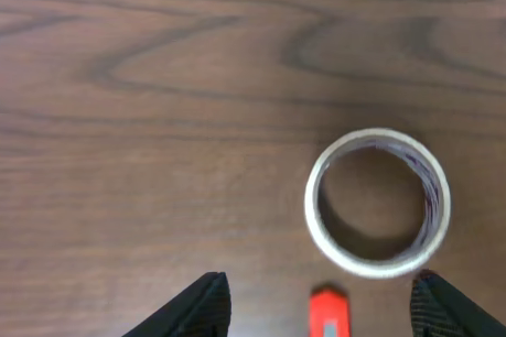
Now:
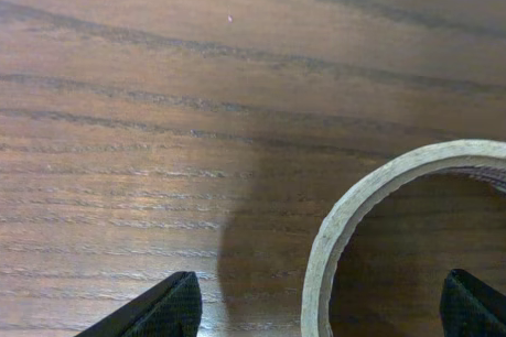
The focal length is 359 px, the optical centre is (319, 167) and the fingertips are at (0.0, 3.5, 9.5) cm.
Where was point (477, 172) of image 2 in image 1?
[375, 145]
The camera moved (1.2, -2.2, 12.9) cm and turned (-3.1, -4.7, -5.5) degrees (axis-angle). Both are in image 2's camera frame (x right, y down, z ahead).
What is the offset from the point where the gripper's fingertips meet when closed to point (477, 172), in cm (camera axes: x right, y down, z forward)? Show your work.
In image 1: (375, 145)
Lens distortion: small
Corrected for the turn = (375, 145) rotated by (3.1, 4.7, 5.5) degrees = (409, 132)
Disparity in x = 409 − 477 = -68 px
Pixels from centre = 409 − 319 = 90 px
Depth = (focal length × move right − pixels from centre × move ahead) / disparity = (359 × 1.2 − 90 × 12.9) / (-68) = (430.8 − 1161) / (-68) = -730.2 / (-68) = 10.7 cm
Right of the camera = (x − centre x) × depth / focal length = (477 − 319) × 10.7 / 359 = 4.7 cm
Down from the camera = (y − centre y) × depth / focal length = (172 − 167) × 10.7 / 359 = 0.1 cm
From the fingertips = (right, down, depth) − fingertips = (4.7, 0.1, 10.7) − (0.0, 3.5, 9.5) = (4.7, -3.4, 1.2) cm
Between the fingers? no
